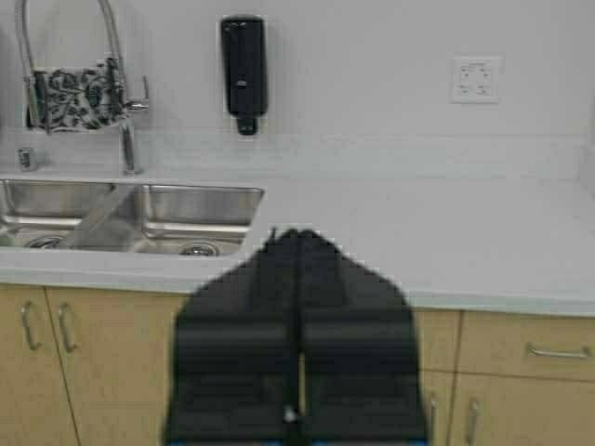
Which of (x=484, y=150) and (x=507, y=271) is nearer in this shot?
(x=507, y=271)

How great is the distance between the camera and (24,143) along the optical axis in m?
1.551

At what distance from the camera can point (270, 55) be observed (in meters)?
1.402

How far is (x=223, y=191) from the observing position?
141.8cm

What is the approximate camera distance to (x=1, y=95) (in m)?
1.510

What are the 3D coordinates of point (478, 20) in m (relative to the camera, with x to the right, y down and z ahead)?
(0.347, -0.424, 1.342)

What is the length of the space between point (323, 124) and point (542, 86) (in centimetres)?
51.8

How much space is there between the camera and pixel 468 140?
1.437 m

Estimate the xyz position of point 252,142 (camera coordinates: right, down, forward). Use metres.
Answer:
(-0.178, -0.164, 1.483)

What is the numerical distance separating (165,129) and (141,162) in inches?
4.11

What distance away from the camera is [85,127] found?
1357 millimetres

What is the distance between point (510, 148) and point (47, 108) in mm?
1066

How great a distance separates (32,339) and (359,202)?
0.713 m

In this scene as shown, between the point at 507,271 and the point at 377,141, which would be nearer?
the point at 507,271

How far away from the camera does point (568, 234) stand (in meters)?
1.168

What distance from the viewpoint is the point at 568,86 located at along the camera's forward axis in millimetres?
1377

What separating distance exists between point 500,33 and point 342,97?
38.6 centimetres

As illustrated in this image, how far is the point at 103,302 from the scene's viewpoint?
3.553 ft

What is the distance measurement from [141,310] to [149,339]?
0.210 ft

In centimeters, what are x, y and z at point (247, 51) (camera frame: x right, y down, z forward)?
(-16.9, -34.8, 132.0)
